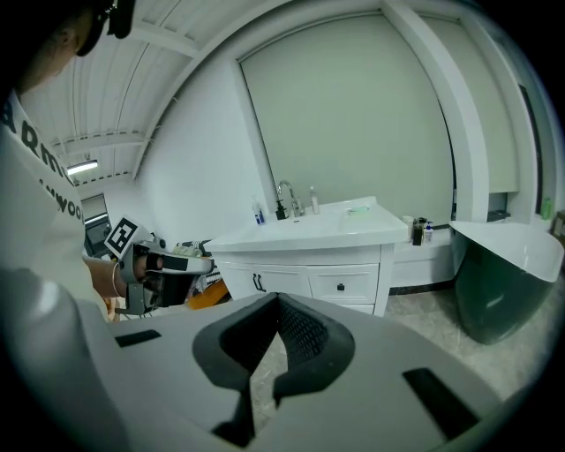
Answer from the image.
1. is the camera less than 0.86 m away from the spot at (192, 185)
Nope
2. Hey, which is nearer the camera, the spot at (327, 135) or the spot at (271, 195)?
The spot at (327, 135), I think.
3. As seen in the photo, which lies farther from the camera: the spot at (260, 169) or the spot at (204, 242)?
Probably the spot at (204, 242).
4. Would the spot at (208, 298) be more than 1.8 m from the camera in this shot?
Nope
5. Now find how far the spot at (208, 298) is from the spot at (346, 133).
About 1.808 m.
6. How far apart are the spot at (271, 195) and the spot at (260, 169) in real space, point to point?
Somewhere around 0.243 m.
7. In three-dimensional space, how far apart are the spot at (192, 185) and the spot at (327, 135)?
approx 1.547 m
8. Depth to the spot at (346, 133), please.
The spot at (346, 133) sits about 0.808 m away.
